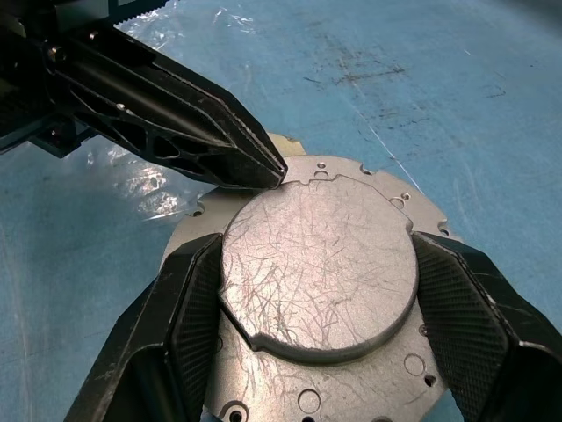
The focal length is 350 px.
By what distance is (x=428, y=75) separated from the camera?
0.832 ft

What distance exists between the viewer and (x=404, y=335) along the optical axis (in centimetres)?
8.7

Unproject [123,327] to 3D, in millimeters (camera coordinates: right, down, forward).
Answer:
(-29, 21, 64)

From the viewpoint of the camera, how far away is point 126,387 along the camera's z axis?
0.056 meters

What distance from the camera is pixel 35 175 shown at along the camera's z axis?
175mm

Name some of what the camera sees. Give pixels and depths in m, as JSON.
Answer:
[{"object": "silver metal disc", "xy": [320, 265], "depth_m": 0.094}, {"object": "round silver motor housing", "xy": [320, 290], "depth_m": 0.089}]

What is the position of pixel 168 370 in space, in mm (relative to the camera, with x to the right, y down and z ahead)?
(-19, 28, 60)

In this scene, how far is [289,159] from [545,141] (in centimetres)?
18.4

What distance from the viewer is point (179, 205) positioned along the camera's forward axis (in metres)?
0.167

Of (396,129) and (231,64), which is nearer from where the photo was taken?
(396,129)

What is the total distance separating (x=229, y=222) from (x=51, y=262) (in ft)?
0.306

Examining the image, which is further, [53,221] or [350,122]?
[350,122]

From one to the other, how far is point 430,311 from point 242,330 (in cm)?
4.8

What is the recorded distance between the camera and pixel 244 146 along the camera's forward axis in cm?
10.2

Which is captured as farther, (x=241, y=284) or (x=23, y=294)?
(x=23, y=294)

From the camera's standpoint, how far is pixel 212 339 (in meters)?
0.083

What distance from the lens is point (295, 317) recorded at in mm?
84

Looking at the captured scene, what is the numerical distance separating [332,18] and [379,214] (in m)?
0.268
